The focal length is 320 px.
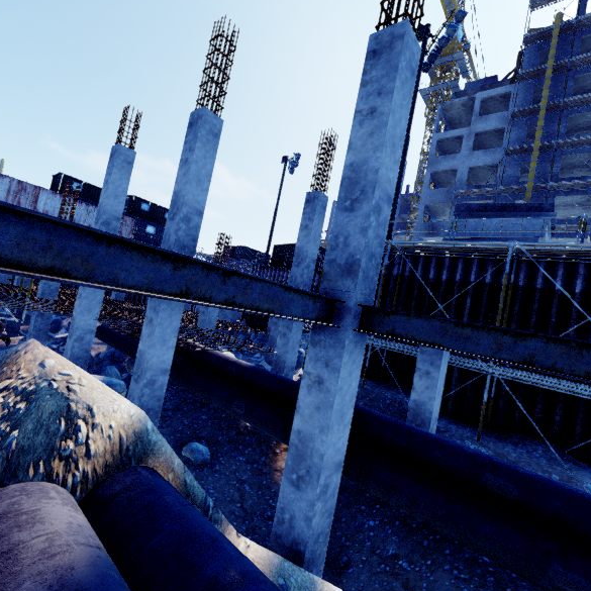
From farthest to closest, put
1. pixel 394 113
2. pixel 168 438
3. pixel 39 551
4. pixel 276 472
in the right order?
pixel 168 438 > pixel 276 472 > pixel 394 113 > pixel 39 551

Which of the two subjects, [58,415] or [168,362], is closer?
[58,415]

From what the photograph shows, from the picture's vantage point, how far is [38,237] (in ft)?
6.43

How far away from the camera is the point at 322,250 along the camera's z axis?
95.6ft

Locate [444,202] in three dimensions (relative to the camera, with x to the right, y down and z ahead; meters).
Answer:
(16.89, -10.57, 36.94)

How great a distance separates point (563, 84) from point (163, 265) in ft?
147

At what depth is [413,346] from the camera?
13.2m

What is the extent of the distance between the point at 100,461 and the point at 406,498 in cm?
477

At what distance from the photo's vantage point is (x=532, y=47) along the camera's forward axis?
3386 cm

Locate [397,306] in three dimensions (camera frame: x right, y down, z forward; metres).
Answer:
(4.37, 0.48, 13.90)

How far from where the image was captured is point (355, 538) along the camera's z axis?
6293mm

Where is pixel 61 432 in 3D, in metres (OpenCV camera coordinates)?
(-2.30, 1.35, 3.15)

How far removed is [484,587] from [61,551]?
230 inches

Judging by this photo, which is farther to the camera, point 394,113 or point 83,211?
point 83,211

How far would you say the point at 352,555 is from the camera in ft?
19.7

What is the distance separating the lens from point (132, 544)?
252 centimetres

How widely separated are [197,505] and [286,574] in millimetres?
1350

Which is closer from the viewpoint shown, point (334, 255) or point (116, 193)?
point (334, 255)

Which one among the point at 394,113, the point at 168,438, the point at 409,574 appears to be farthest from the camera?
the point at 168,438

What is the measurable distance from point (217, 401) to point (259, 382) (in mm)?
1382

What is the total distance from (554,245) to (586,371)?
864 centimetres

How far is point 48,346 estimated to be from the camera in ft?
51.8

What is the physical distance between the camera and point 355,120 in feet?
16.2
